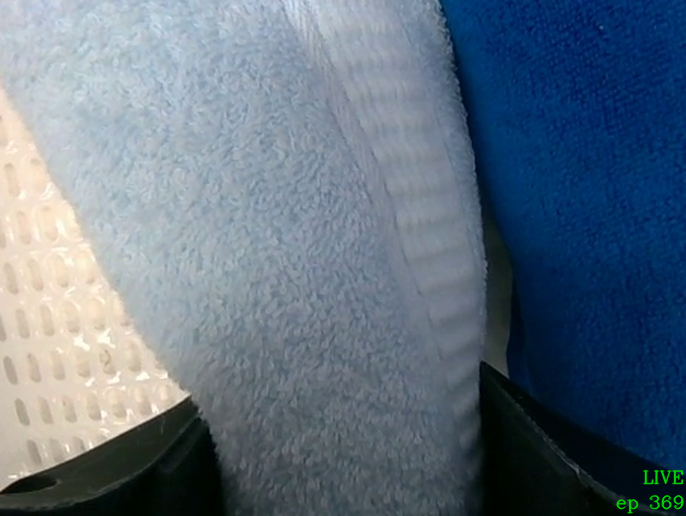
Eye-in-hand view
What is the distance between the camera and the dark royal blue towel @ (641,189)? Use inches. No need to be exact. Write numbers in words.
Four inches
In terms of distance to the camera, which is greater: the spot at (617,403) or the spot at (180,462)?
The spot at (617,403)
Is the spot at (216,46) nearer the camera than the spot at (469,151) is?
Yes
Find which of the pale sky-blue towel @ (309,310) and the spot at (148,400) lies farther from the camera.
The spot at (148,400)
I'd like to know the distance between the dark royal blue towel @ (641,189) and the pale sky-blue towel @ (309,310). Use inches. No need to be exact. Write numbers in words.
Three inches
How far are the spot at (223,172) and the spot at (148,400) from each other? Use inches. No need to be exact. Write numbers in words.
Five inches
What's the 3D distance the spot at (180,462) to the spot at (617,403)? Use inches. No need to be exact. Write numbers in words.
Three inches
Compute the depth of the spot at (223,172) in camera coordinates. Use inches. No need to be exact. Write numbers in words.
Four inches
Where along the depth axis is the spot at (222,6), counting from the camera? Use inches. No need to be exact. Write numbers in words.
Four inches
